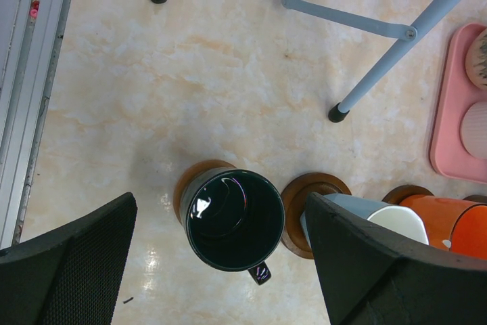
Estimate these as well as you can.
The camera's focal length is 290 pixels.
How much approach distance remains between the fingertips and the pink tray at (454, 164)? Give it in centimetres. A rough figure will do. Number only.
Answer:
19
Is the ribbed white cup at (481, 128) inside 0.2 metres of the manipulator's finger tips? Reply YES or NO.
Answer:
NO
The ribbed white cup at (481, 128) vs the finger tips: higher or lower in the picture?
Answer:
higher
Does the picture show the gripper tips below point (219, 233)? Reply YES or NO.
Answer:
NO
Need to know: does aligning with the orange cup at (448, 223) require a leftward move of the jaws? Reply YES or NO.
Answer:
NO
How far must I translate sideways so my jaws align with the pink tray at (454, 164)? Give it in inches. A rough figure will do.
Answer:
14 right
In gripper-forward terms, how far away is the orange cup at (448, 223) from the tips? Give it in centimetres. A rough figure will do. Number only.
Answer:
7
